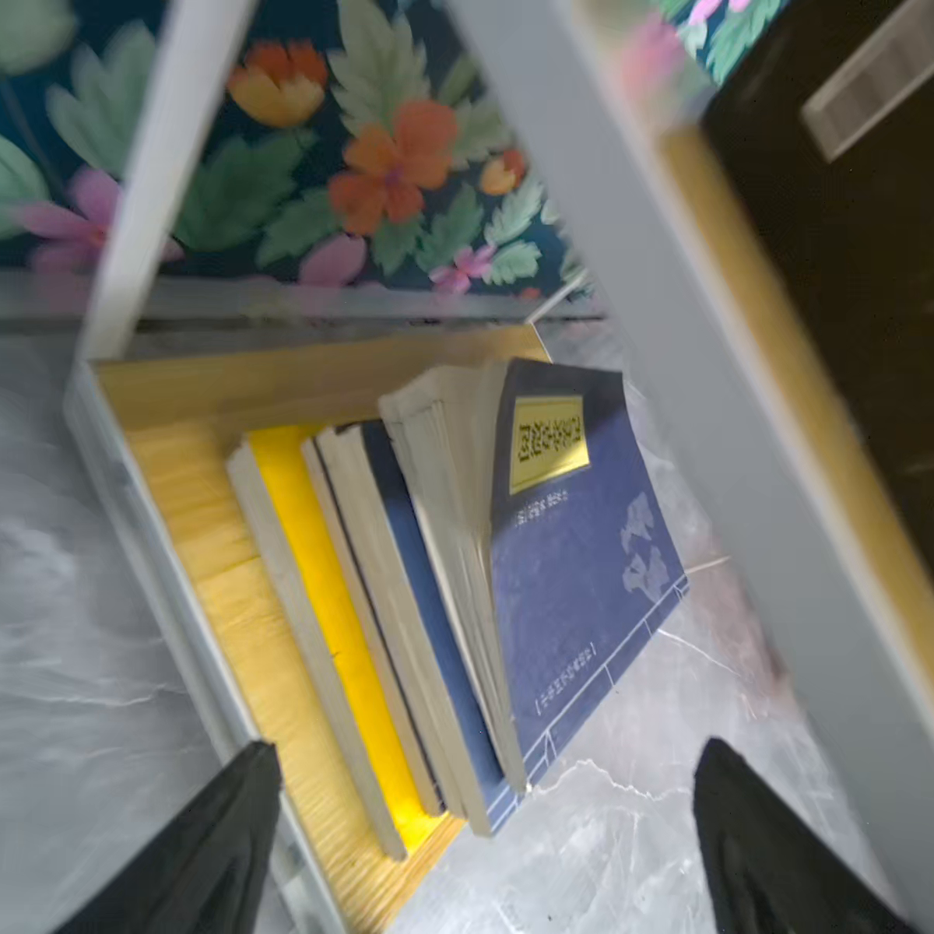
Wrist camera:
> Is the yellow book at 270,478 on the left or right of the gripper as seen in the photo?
left
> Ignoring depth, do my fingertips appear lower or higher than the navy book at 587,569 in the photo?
lower
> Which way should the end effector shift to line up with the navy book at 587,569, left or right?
right
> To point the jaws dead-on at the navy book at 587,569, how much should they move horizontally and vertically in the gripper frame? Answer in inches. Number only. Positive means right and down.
[1.8, 2.1]
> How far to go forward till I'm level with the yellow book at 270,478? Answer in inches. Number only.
3.9
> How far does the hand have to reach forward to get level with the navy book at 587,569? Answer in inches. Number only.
5.1
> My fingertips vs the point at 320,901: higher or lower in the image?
higher
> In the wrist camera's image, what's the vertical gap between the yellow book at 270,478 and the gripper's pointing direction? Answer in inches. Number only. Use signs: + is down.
-0.2
